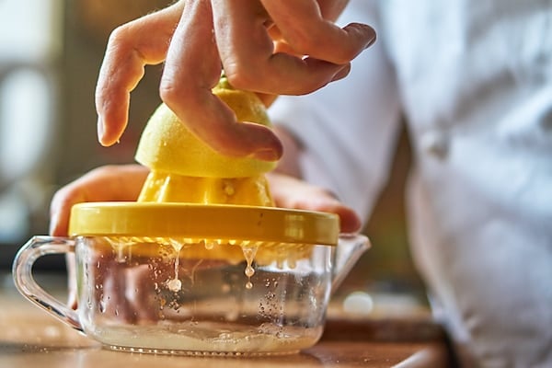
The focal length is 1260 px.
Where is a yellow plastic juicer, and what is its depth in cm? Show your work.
Position in the image: (205, 200)
Opposite edges: (76, 205), (338, 220)
Size in the image = sqrt((338 - 76)**2 + (220 - 205)**2) = 262 px
True size ~ 11.3 cm
Depth = focal length * true size / size in the image = 1260 * 11.3 / 262 = 54.3 cm
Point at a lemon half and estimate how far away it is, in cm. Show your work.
Position in the image: (194, 151)
Opposite edges: (135, 156), (270, 125)
Size in the image = sqrt((270 - 135)**2 + (156 - 125)**2) = 139 px
True size ~ 6.0 cm
Depth = focal length * true size / size in the image = 1260 * 6.0 / 139 = 54.4 cm
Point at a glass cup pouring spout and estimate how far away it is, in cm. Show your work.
Position in the image: (347, 256)
Opposite edges: (331, 292), (358, 235)
Size in the image = sqrt((358 - 331)**2 + (292 - 235)**2) = 63 px
True size ~ 3.2 cm
Depth = focal length * true size / size in the image = 1260 * 3.2 / 63 = 64.0 cm
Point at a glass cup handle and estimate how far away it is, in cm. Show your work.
Position in the image: (32, 285)
Opposite edges: (31, 237), (73, 327)
Size in the image = sqrt((73 - 31)**2 + (327 - 237)**2) = 99 px
True size ~ 4.6 cm
Depth = focal length * true size / size in the image = 1260 * 4.6 / 99 = 58.5 cm
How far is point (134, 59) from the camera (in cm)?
52.1
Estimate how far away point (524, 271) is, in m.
0.833
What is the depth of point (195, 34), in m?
0.482
